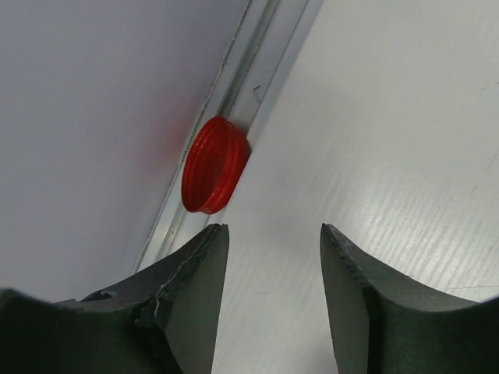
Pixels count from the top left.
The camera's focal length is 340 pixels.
Report the longest visible dimension of the red lid. Answer in mm.
61 millimetres

